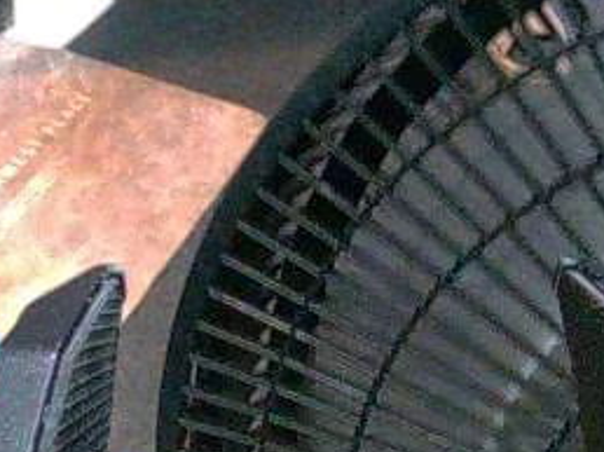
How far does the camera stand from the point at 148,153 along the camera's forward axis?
0.988m

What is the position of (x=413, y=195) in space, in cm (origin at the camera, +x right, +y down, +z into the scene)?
(2.5, -0.7, 22.2)

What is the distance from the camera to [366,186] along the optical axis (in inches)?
8.61

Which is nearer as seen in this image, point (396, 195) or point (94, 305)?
point (94, 305)

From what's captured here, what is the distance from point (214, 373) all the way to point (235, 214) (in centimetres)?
4.3

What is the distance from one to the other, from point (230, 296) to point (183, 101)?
2.778 feet

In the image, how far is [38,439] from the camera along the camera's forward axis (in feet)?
0.259

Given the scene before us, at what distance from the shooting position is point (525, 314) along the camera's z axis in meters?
0.233

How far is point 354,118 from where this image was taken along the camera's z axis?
20.9 cm

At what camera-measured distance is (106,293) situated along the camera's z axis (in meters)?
0.108

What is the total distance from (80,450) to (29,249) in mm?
829

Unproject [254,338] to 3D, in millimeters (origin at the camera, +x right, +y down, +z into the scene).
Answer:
(-12, 28, 235)

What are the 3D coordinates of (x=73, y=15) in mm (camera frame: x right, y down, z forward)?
(-289, -265, 1163)

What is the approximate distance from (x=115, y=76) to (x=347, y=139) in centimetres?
90.7

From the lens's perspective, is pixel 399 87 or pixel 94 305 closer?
pixel 94 305

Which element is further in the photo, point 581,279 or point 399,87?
point 399,87

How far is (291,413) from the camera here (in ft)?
0.801

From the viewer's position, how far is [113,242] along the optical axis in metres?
0.900

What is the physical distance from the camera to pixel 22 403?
0.082 metres

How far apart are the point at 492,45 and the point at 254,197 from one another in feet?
0.211
